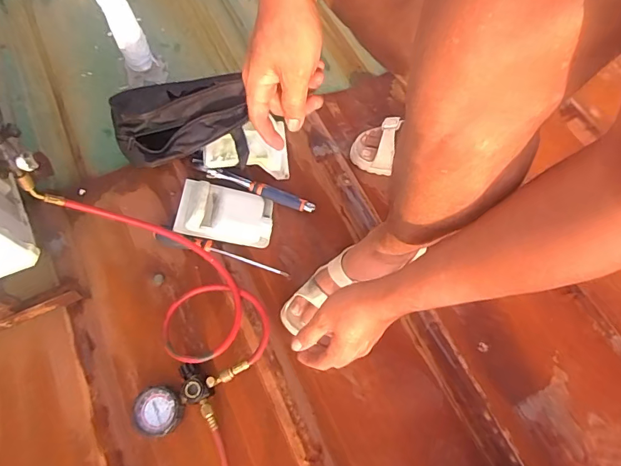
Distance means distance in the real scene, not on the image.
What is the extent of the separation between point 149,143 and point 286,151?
10.11 inches

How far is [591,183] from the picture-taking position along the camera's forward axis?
0.970 feet

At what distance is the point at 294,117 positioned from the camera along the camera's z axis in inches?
17.32

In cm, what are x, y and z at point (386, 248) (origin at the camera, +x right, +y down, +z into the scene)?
(10.5, 2.2, 59.8)

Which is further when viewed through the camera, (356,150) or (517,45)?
(356,150)

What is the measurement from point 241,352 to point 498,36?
594mm

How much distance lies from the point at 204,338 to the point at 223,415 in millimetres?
129

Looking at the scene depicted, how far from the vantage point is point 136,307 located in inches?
29.37

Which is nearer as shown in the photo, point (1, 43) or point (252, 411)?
point (252, 411)

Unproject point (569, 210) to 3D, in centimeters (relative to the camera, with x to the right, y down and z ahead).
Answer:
(17.9, -1.5, 30.3)

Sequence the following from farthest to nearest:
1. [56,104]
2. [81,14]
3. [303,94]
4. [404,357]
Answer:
[81,14] → [56,104] → [404,357] → [303,94]

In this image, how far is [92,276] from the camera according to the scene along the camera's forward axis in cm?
76.1

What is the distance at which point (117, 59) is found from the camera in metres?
1.033

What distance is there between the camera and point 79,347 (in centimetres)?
68.8

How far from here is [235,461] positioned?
634 mm

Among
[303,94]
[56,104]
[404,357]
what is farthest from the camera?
[56,104]

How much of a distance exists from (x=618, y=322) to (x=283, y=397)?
58.3 centimetres

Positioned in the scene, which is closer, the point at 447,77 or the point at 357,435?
the point at 447,77

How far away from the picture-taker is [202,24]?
1.072 m

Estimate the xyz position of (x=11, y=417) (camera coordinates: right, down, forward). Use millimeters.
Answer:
(-458, 284, 665)

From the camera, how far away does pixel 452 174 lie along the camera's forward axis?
1.152 feet

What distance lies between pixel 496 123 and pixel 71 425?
0.715 metres

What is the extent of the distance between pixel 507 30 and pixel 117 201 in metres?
0.753
